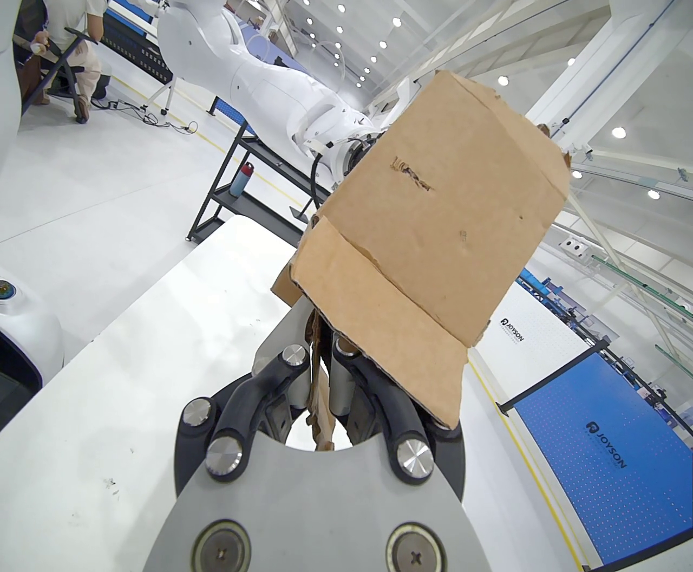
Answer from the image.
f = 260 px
Q1. Which object lies further away from the lens, point (559,29) or point (419,24)?
A1. Point (419,24) is the more distant one.

Q2. How much depth separates point (130,264) from point (601,139)?
A2. It's 2.01 m deeper.

Q3. Looking at this photo, what's the depth of point (479,373)?
A3. Close to 2.93 m.

Q4. For this image, determine the depth of point (495,56).
A4. It's about 3.84 m away.

